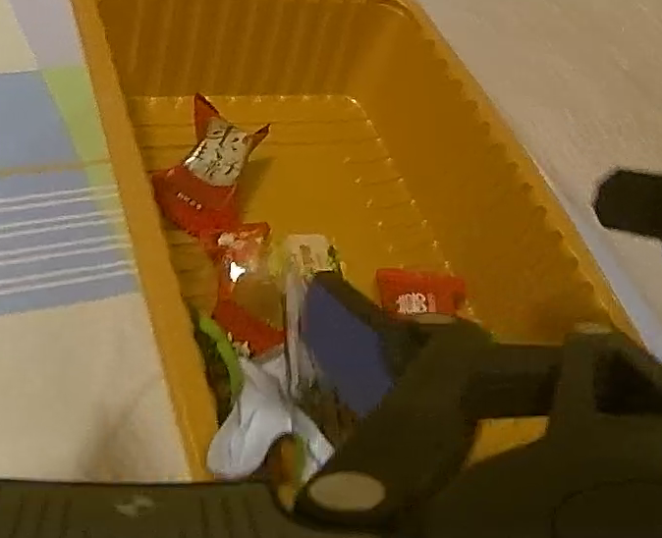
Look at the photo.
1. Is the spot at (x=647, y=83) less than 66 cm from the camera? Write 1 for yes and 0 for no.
1
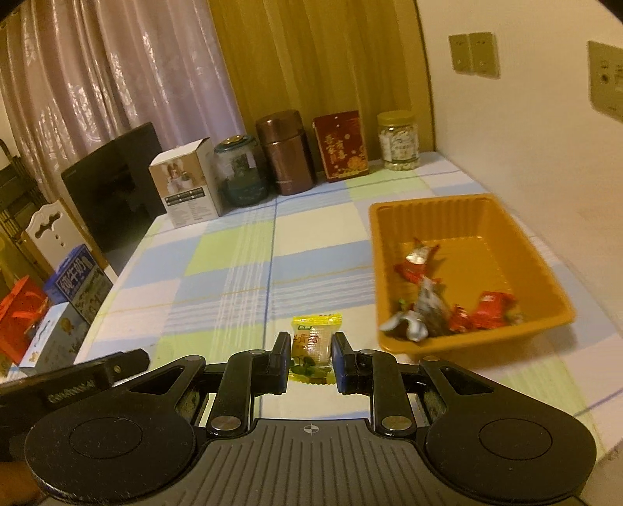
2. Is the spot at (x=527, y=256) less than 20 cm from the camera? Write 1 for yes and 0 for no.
0
